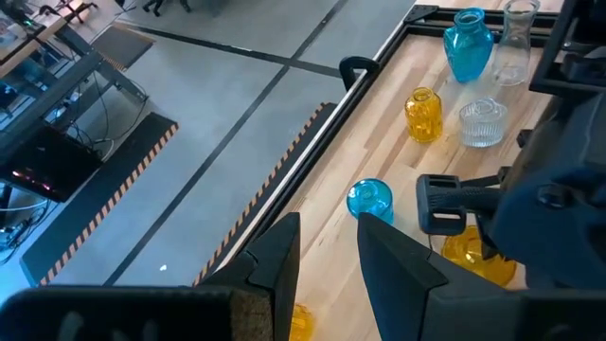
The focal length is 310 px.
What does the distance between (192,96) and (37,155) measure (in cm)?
120.3

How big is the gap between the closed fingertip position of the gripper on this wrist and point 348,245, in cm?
43.0

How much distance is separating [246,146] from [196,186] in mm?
420

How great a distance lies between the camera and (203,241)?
1.758m

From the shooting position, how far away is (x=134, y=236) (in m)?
1.982

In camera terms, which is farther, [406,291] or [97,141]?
[97,141]

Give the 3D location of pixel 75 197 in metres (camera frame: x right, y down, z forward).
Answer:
(-1.851, 0.197, 2.445)

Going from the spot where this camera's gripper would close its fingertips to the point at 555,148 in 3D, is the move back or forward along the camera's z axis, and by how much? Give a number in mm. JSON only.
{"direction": "forward", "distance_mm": 23}

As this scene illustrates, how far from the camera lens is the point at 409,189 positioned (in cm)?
53.3

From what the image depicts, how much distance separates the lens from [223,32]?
2993 mm

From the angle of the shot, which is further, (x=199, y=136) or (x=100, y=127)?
(x=100, y=127)

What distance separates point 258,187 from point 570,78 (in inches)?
67.56

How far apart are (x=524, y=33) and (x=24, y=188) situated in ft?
9.963

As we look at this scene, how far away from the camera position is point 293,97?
211.9cm

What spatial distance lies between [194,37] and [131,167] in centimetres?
157.8

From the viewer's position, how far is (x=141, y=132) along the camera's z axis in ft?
8.475

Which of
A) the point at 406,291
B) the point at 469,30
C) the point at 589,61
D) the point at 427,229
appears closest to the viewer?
the point at 406,291

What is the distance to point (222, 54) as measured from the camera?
277.8cm

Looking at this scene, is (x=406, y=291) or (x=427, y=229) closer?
(x=406, y=291)

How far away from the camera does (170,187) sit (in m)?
2.103

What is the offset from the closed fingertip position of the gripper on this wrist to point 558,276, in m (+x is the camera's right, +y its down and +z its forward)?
(0.115, 0.032, 0.040)

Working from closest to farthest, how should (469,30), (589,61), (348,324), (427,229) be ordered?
(589,61)
(427,229)
(348,324)
(469,30)

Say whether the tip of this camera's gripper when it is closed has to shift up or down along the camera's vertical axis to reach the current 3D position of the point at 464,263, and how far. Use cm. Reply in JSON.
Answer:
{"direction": "down", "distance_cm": 7.7}

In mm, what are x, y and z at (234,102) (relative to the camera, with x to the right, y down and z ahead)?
(-538, -536, 2336)

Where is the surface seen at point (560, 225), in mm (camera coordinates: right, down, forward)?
(113, 23, 134)

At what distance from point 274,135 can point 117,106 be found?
1885 millimetres

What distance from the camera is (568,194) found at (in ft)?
0.409
